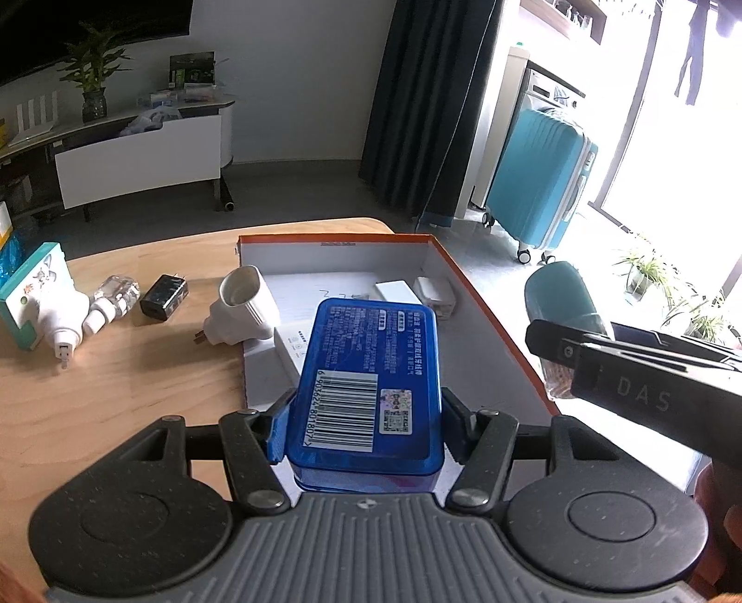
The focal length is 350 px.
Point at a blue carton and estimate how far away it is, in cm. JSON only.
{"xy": [364, 415], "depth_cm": 11.9}
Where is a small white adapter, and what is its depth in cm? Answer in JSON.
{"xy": [434, 291], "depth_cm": 35.4}
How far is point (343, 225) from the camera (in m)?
0.492
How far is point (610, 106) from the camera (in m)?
1.735
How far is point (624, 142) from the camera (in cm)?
179.2
